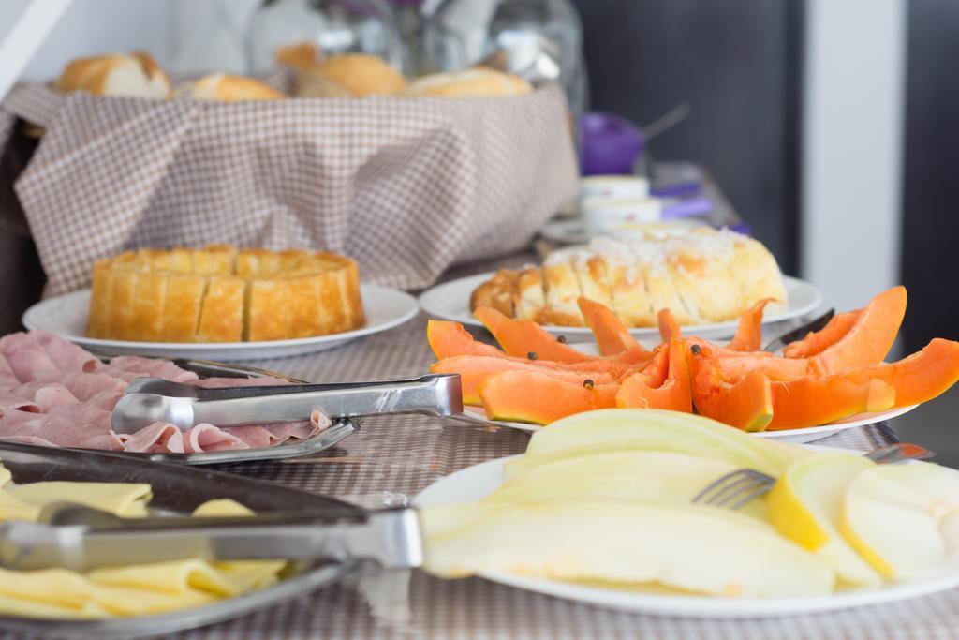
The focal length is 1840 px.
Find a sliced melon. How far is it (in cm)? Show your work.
Position in the image: (627, 546)
Edge pixels: (425, 531), (831, 569)
Apparent size = sqrt((831 - 425)^2 + (569 - 531)^2) = 408 px
Physical size: about 17.8 cm
Depth = focal length * physical size / apparent size = 1840 * 17.8 / 408 = 80.3 cm
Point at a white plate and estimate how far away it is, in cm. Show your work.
Position in the image: (777, 436)
Edge pixels: (464, 409), (912, 409)
Apparent size = 912 - 464 = 448 px
Physical size: about 25.3 cm
Depth = focal length * physical size / apparent size = 1840 * 25.3 / 448 = 103.9 cm
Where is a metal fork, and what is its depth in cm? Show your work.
Position in the image: (763, 483)
Edge pixels: (692, 500), (928, 450)
Apparent size = sqrt((928 - 692)^2 + (500 - 450)^2) = 241 px
Physical size: about 11.3 cm
Depth = focal length * physical size / apparent size = 1840 * 11.3 / 241 = 86.3 cm
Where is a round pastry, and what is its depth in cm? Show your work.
Position in the image: (643, 281)
Edge pixels: (474, 292), (779, 270)
Apparent size = sqrt((779 - 474)^2 + (292 - 270)^2) = 306 px
Physical size: about 23.6 cm
Depth = focal length * physical size / apparent size = 1840 * 23.6 / 306 = 141.9 cm
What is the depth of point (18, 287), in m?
1.58
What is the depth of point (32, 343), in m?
1.20
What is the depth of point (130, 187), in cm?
154.0
